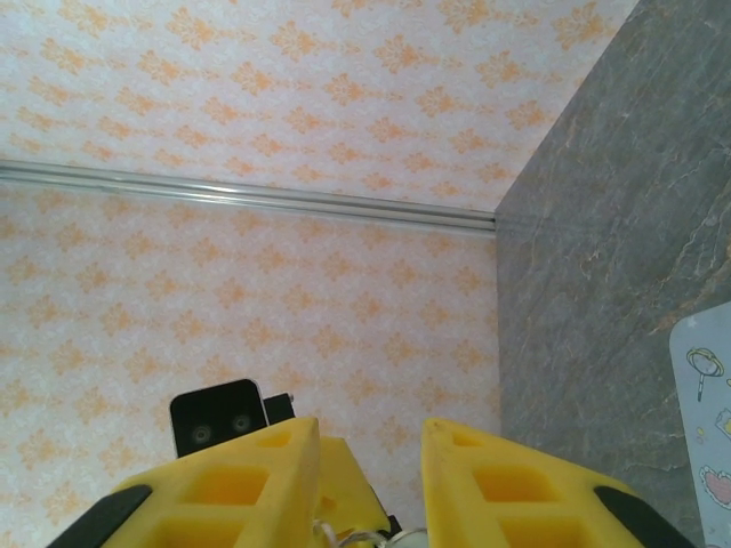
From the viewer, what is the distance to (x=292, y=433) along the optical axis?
0.268 feet

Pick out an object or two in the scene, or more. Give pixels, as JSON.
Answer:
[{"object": "key", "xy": [396, 540]}]

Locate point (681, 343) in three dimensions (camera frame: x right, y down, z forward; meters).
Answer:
(0.161, 0.038, 0.228)

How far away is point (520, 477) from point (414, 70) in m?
0.557

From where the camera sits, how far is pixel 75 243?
2.661 feet

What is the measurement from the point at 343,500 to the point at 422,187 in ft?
2.358

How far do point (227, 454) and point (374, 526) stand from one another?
0.255ft

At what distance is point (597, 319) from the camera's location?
44.3 cm

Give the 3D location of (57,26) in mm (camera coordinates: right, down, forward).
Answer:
(-377, -294, 534)

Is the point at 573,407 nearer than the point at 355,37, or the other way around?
the point at 573,407

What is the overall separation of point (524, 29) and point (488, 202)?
0.377 meters

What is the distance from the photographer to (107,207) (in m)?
0.839

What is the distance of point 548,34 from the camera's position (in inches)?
19.01

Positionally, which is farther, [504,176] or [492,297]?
[492,297]

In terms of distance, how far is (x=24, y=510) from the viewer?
2.176 ft

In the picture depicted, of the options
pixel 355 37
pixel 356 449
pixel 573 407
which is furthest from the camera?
pixel 356 449

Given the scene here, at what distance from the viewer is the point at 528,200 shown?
66.1cm

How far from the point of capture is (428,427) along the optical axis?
0.084 m
